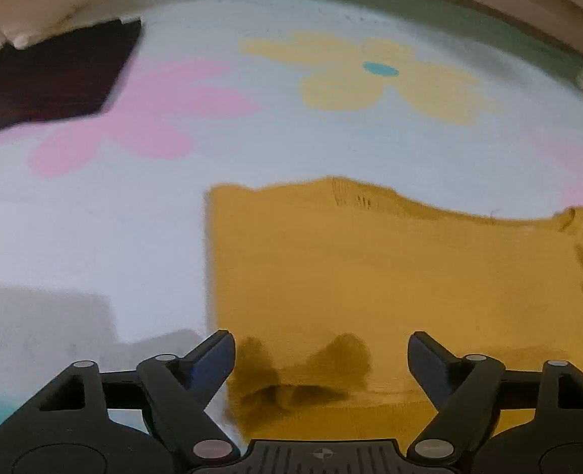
| the dark folded garment near <49, 77> camera distance (cm) | 31.8 |
| the pale blue flowered bedspread near <74, 229> z distance from camera (cm) | 21.2 |
| real distance the dark folded garment near <49, 77> to the mustard-yellow garment near <402, 279> (cm) | 39.9 |
| the mustard-yellow garment near <402, 279> camera distance (cm) | 21.4 |
| which nearer point <477, 305> vs point <463, 130> | point <477, 305> |
| point <186, 77> z-depth (cm) | 35.3 |
